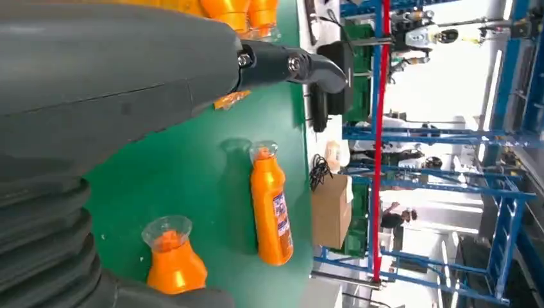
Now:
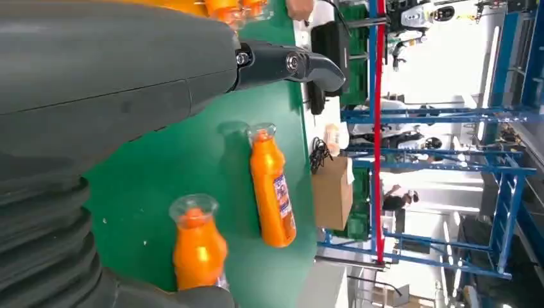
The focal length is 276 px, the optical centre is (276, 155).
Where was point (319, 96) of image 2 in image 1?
[321, 114]
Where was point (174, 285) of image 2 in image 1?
hidden
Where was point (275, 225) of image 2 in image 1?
[272, 243]
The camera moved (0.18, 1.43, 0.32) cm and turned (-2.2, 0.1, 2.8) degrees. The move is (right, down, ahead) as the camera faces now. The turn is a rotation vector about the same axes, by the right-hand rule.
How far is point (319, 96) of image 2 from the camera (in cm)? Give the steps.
In image 1: (321, 114)
Lens distortion: small
Without the rotation = (321, 114) rotated by (2.2, -0.1, -2.8) degrees = (318, 101)
Shift in y = 101 - 96 = 5 px, too small to triangulate
Depth by eye ≈ 82.6 cm
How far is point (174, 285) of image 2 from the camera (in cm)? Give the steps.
In image 1: hidden, so can't triangulate
Depth by eye ≈ 38.2 cm
